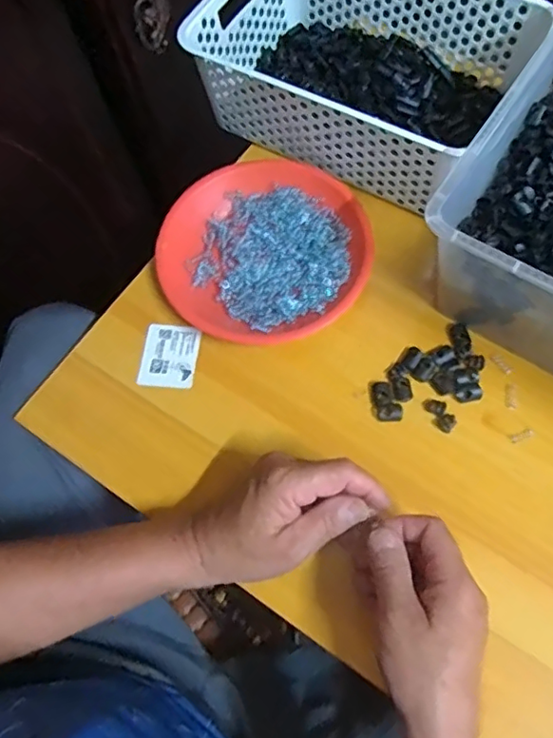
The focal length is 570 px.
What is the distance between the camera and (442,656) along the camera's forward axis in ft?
1.119

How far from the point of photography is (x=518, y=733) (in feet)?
1.372

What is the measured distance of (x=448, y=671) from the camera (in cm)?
33.9

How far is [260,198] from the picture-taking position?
55.3 centimetres

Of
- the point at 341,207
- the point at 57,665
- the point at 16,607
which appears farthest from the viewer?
the point at 341,207

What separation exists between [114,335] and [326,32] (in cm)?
42.1

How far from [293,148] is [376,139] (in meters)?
0.111

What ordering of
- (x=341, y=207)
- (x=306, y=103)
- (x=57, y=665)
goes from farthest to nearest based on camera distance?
(x=341, y=207)
(x=306, y=103)
(x=57, y=665)

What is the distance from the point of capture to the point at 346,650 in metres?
0.419

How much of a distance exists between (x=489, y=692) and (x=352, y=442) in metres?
0.203

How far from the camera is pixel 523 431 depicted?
1.539 feet

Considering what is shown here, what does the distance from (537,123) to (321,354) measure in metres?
0.277

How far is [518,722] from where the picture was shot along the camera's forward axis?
1.380ft

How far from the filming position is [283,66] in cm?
62.3

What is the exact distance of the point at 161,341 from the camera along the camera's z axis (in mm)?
523

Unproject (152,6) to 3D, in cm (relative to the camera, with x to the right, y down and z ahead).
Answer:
(-13.0, -38.0, 57.8)

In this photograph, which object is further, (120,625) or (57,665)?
(120,625)

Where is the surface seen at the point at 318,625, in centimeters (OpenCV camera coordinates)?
(3.1, 18.5, 43.2)

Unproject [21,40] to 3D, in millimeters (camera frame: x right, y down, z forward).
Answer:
(-253, -326, 554)

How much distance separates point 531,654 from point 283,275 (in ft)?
1.169

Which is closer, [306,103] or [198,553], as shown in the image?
[198,553]

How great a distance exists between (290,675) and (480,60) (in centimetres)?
62.8

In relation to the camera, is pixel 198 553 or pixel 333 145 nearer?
pixel 198 553
